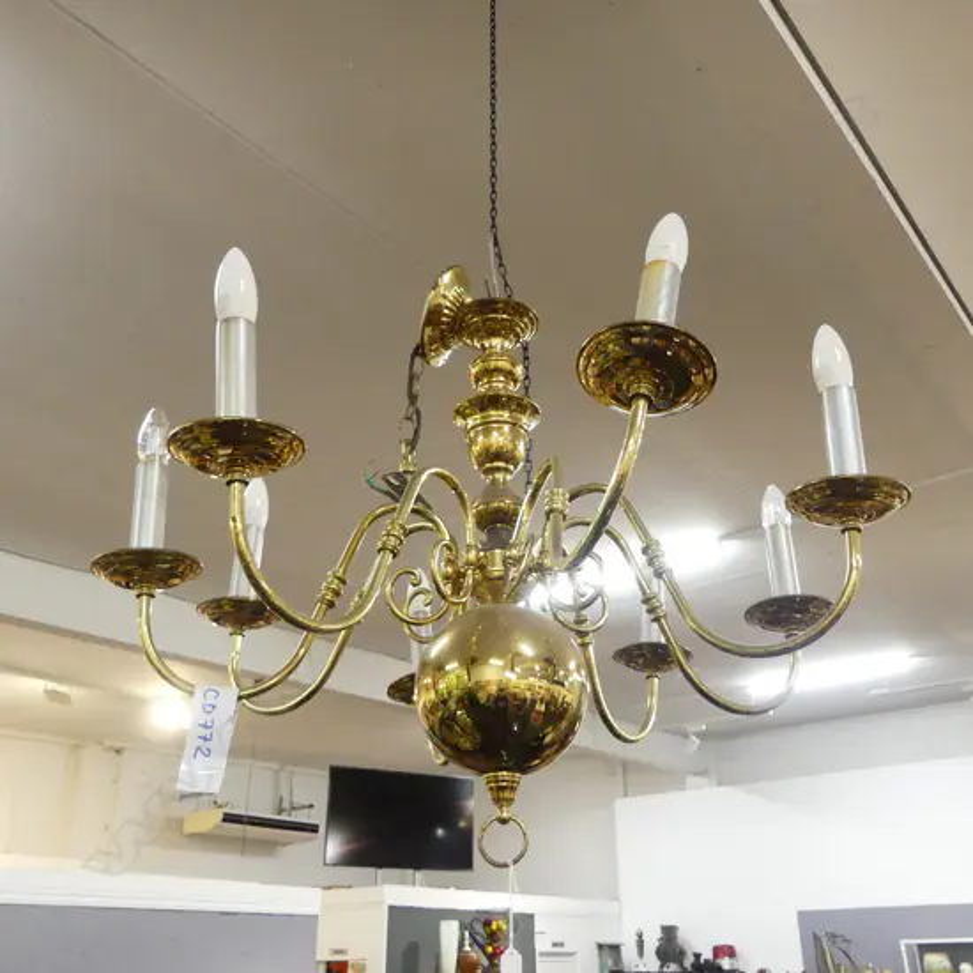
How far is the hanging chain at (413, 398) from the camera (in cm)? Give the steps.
Opposite edges: (416, 342), (410, 470)
Physical size ≈ 14.3 cm
Apparent size = sqrt((416 - 410)^2 + (470 - 342)^2) = 128 px
Focal length ≈ 1120 px
Distance = focal length * physical size / apparent size = 1120 * 14.3 / 128 = 125.1 cm
